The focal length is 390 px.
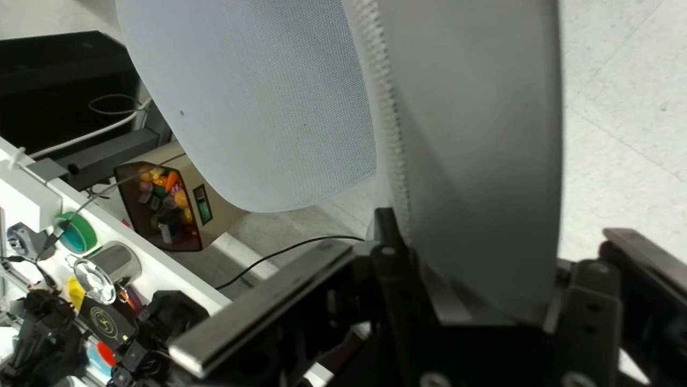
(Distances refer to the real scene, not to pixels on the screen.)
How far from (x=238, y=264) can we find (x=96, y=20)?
0.991 m

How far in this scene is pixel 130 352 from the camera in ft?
2.083

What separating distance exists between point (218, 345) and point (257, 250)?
143.2cm

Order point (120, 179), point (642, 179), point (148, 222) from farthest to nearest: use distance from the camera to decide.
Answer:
point (148, 222) > point (120, 179) > point (642, 179)

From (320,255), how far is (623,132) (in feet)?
3.395

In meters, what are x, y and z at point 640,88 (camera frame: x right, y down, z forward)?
(0.653, -0.230, 0.863)

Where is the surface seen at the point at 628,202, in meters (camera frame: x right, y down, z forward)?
(0.702, 0.023, 0.967)

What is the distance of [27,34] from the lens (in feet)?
5.012

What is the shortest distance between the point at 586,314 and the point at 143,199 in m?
1.409

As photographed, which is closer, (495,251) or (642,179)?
(495,251)

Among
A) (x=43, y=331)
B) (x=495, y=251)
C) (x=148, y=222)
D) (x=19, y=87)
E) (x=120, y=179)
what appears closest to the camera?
(x=495, y=251)

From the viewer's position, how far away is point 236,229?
4.839 feet

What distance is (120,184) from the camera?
124.1cm

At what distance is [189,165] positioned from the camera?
1131 millimetres

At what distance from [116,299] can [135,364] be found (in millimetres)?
188

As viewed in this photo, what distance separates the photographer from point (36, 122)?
3.615ft

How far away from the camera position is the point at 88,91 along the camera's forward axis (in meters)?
1.206

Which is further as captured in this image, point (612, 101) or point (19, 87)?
point (19, 87)

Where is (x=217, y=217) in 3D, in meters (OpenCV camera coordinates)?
(-0.394, 0.076, 1.240)

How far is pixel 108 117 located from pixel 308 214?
2.426 feet

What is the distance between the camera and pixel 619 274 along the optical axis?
116 millimetres

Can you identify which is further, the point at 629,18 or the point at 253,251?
the point at 253,251

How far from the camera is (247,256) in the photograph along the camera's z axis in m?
1.466
